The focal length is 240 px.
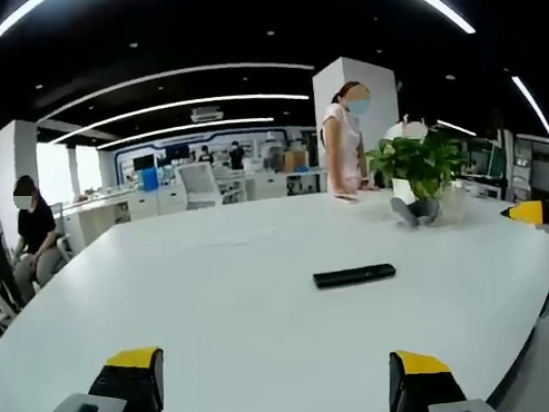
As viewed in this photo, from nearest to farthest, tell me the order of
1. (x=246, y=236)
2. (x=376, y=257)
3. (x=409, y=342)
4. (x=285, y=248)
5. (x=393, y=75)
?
1. (x=409, y=342)
2. (x=376, y=257)
3. (x=285, y=248)
4. (x=246, y=236)
5. (x=393, y=75)

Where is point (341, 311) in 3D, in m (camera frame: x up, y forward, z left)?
(-0.145, 0.296, -0.094)

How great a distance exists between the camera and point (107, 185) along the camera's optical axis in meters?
4.54

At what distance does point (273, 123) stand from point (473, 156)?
5.09 metres

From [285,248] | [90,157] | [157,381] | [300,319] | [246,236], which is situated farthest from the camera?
[90,157]

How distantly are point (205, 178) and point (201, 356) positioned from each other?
1.97 meters

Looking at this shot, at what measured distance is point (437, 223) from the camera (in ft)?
2.07

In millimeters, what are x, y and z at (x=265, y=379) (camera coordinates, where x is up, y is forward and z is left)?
(-175, 193, 10)

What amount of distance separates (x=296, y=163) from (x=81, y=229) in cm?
290.4

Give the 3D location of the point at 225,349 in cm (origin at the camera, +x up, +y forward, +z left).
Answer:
(-16.9, 24.0, 6.0)

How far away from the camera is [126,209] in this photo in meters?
2.52

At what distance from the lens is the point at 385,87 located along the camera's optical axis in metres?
2.85

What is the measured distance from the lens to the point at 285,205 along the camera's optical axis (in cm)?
102.2

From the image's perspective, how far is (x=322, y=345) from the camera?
235mm

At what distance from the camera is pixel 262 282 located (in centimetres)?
39.7

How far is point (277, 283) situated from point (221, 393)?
9.05 inches

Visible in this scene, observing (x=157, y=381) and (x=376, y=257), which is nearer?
(x=157, y=381)

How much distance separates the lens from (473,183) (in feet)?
3.72

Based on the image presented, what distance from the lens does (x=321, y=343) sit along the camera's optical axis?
239 millimetres

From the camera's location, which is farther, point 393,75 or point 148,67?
point 393,75

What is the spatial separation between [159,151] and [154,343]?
5367mm

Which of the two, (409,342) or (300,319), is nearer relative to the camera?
(409,342)

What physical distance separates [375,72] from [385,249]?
10.903ft
